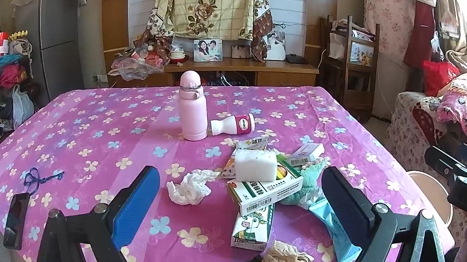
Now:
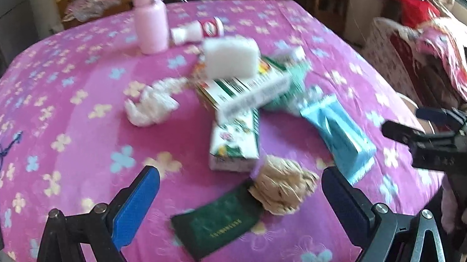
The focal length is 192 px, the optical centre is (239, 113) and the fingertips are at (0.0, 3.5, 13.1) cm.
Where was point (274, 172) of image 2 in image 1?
[277, 253]
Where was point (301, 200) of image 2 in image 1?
out of view
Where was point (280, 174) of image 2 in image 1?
[280, 255]
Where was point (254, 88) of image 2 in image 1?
[271, 191]
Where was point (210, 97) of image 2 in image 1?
[236, 196]
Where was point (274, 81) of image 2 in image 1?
[288, 185]
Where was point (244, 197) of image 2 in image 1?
out of view
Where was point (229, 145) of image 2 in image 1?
[247, 231]
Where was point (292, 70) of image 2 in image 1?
[307, 171]
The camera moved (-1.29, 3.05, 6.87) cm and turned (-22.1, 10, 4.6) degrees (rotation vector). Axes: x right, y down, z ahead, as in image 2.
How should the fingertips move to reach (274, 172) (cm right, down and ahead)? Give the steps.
Same point in image 1: (277, 253)
Lens distortion: too large to triangulate
Depth ≈ 16.5 cm
Right of the camera ≈ 3.2 cm
Down from the camera ≈ 5.3 cm
From the fingertips = (right, down, depth) - fingertips = (3.2, 5.3, 16.5) - (0.0, 3.5, 13.1) = (3.2, 1.8, 3.4) cm
Between the fingers? no
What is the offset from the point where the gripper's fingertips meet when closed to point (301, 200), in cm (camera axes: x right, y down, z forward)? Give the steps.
Same point in image 1: out of view, so can't triangulate
Depth ≈ 15.0 cm
Right of the camera ≈ 5.4 cm
Down from the camera ≈ 7.7 cm
From the fingertips = (right, down, depth) - fingertips = (5.4, 7.7, 15.0) - (0.0, 3.5, 13.1) = (5.4, 4.2, 1.9) cm
Between the fingers? no
